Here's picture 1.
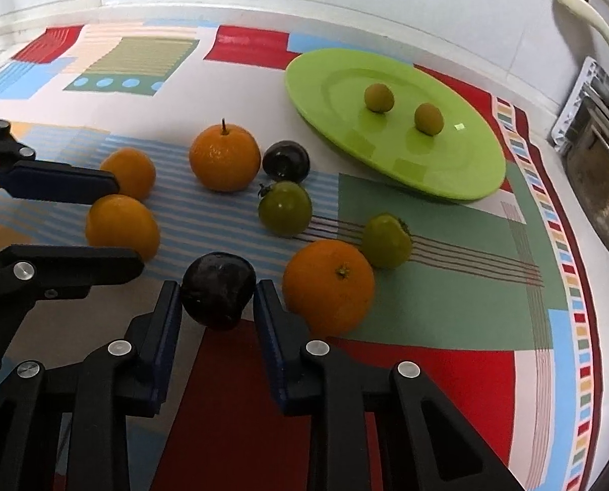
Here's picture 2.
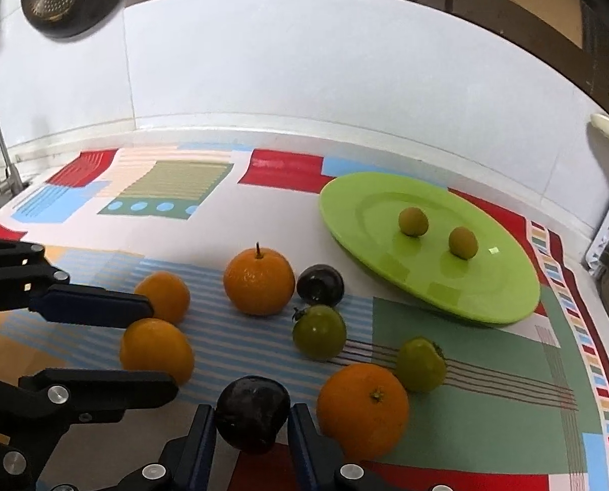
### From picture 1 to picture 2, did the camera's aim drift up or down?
Up

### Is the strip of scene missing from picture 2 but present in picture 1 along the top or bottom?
Bottom

